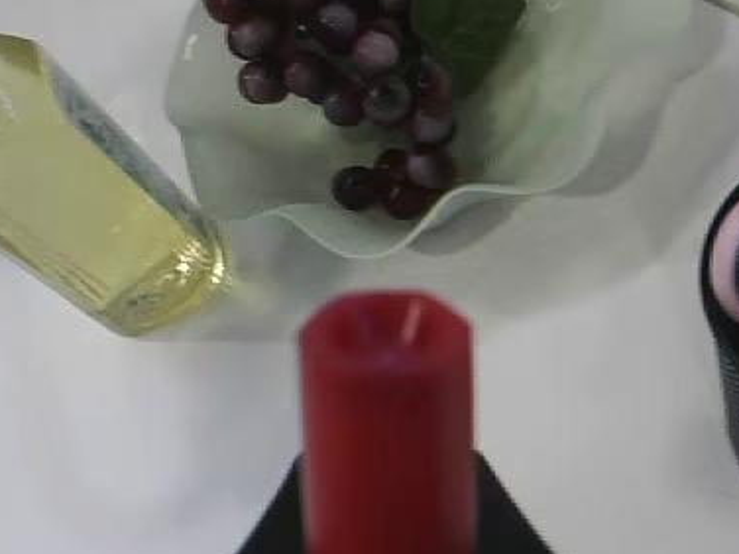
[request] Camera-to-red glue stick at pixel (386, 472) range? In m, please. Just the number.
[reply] 0.071
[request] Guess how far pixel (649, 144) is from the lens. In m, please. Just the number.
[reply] 0.385
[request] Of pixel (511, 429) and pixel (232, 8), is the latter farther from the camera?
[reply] yes
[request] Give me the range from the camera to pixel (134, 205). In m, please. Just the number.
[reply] 0.386
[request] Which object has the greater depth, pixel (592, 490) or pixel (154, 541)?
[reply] pixel (154, 541)
